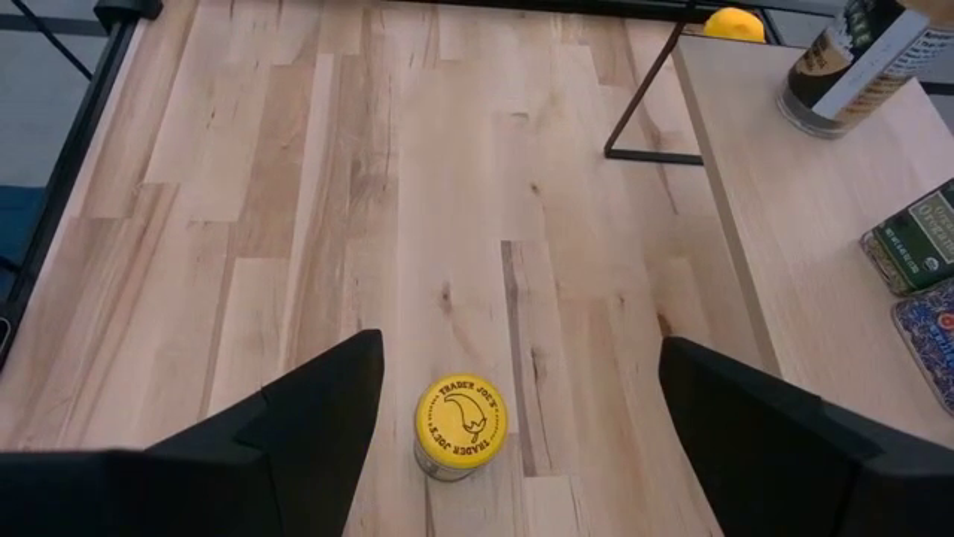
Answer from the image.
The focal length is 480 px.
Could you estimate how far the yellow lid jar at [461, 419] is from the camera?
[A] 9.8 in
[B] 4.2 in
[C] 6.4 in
A
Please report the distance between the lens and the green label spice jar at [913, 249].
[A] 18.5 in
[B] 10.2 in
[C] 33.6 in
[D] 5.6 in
B
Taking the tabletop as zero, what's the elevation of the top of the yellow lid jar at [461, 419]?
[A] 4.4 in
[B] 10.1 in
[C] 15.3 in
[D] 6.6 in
A
